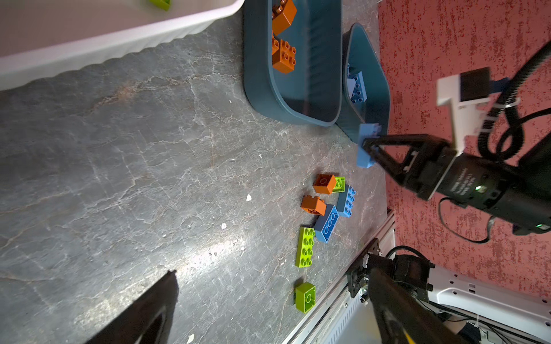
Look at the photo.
From the tips of the fingers, how far forward along the approach axis is the orange lego located at <314, 205> in meters? Leave out the unit.
Answer: 0.212
The blue lego located at <326, 222>: how far in front of the fingers, along the direction the hand points in meters? Leave out the unit.
Answer: 0.224
hmm, the blue lego located at <326, 222>... left of my hand or right?
Answer: right
Determine the axial distance between the fingertips and the lime green lego located at <307, 233>. (Unit: meters) Leave out the unit.
Answer: 0.198
Is the orange lego located at <314, 205> leftward or rightward of the gripper?
Answer: right
